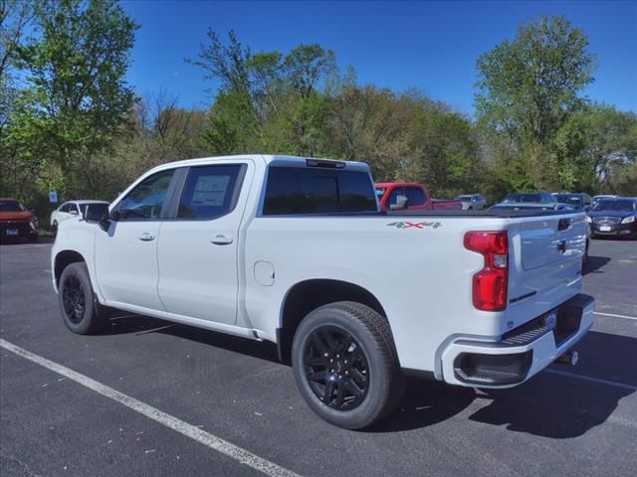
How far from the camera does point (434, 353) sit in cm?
321

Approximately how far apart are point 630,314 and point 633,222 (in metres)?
13.2

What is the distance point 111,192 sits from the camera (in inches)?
1074

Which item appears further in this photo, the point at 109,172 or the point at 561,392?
the point at 109,172

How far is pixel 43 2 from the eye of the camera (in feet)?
81.9

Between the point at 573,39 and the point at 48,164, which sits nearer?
the point at 48,164

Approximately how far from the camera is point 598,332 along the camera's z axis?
240 inches

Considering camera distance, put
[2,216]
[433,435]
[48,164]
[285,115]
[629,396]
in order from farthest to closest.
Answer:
[285,115] → [48,164] → [2,216] → [629,396] → [433,435]

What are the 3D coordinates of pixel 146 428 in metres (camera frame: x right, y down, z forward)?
(-1.20, 1.33, 3.73)

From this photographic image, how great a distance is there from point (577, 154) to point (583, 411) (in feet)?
155

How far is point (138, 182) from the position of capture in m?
5.33

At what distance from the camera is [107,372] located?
491 centimetres

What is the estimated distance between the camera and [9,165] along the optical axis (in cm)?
2630

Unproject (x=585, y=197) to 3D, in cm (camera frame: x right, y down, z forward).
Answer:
(1527, -236, 3050)

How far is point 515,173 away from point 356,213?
41914 millimetres

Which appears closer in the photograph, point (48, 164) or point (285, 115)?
point (48, 164)

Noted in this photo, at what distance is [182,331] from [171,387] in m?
1.84

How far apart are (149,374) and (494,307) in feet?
10.6

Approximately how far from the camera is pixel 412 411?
3949 mm

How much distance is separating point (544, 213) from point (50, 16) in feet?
90.1

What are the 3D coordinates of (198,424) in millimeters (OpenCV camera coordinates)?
(-849, 1321, 3779)

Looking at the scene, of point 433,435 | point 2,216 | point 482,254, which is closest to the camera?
point 482,254

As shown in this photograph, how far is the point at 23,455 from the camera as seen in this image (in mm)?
3389
